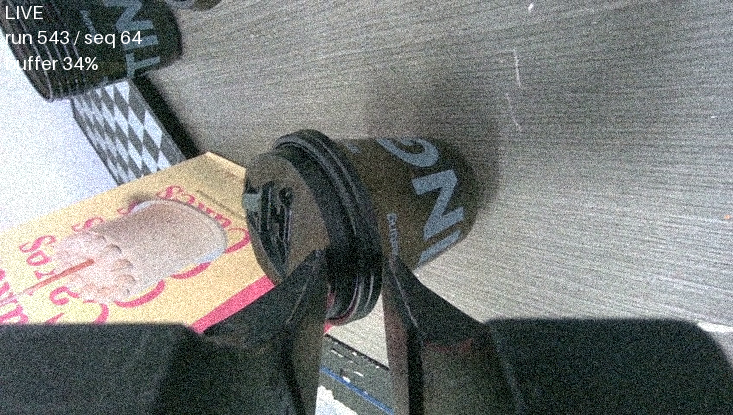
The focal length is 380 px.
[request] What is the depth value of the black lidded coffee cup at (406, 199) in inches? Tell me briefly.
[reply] Somewhere near 6.3 in.
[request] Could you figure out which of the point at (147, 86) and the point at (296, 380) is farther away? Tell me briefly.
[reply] The point at (147, 86), by depth.
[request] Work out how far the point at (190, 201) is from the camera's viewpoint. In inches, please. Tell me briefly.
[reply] About 13.1 in from the camera.
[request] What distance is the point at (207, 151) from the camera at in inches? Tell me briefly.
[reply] Maybe 16.7 in.
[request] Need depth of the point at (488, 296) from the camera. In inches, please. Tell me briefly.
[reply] Roughly 9.5 in from the viewpoint.
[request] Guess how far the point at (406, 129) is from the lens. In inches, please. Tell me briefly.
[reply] That's 9.1 in.
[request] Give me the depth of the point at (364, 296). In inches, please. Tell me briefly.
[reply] It's 5.6 in away.
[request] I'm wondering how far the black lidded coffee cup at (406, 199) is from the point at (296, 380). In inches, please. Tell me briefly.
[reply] Approximately 3.9 in.
